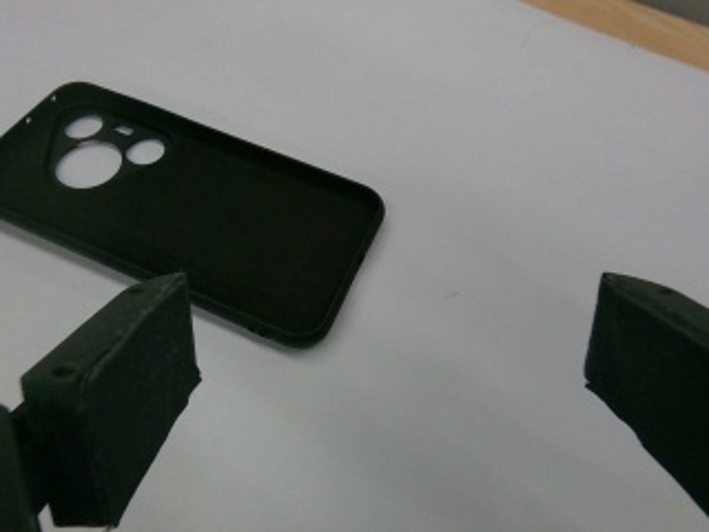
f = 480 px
range the point at (149, 145) to the phone case at (200, 222):
5.5 cm
estimated depth of the phone case at (200, 222):
20.4 cm
depth to the point at (488, 497):
15.6 cm
the point at (240, 459) distance from viewpoint:
15.8 cm
closer to viewer the point at (506, 180) vs the point at (138, 240):
The point at (138, 240)
the point at (114, 165) depth from viewpoint:
22.0 cm
